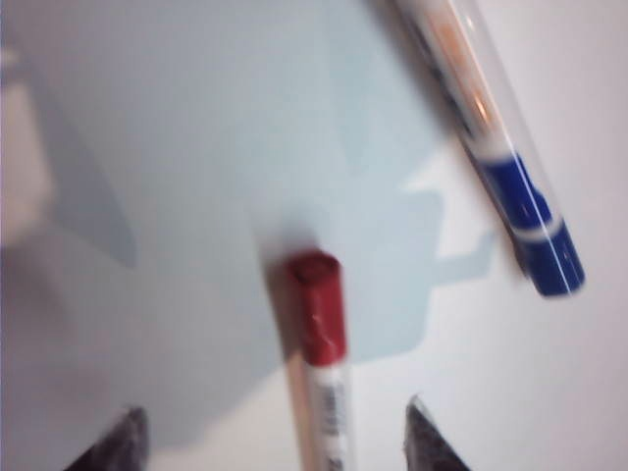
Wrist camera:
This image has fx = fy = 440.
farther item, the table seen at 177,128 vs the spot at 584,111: The spot at 584,111.
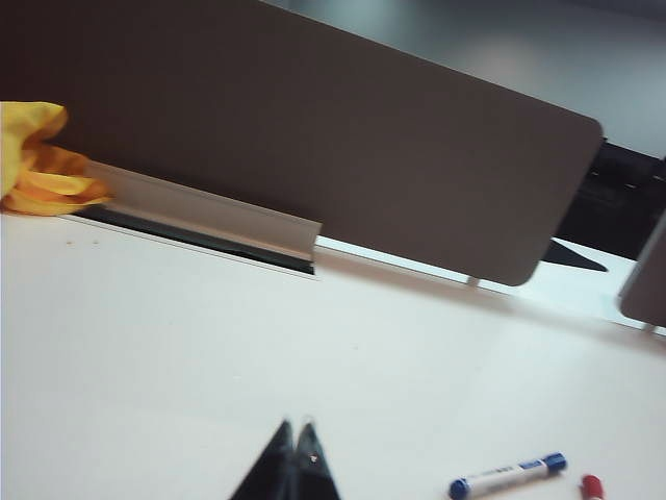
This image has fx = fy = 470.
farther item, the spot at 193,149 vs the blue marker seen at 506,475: The spot at 193,149.
